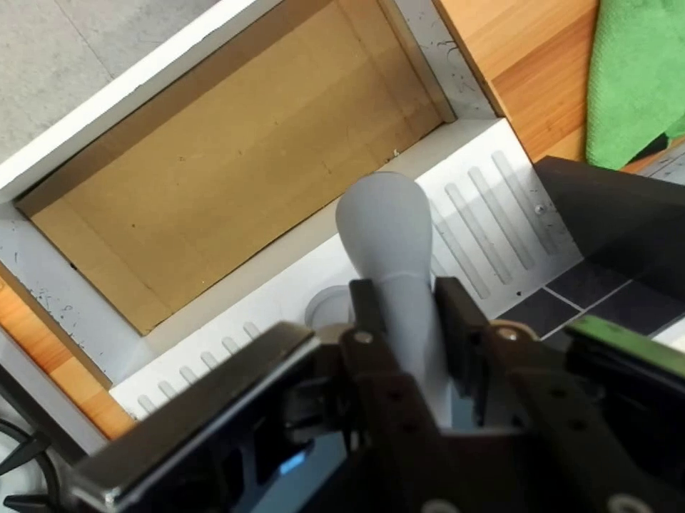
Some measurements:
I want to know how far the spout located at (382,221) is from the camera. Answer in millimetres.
196 millimetres.
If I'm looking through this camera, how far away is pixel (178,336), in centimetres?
36.8 centimetres.
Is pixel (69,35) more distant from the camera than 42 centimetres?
Yes.
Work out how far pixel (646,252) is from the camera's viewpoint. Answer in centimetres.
28.9 centimetres.
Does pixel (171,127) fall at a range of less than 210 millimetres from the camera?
No.
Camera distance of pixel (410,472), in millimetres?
76 millimetres.
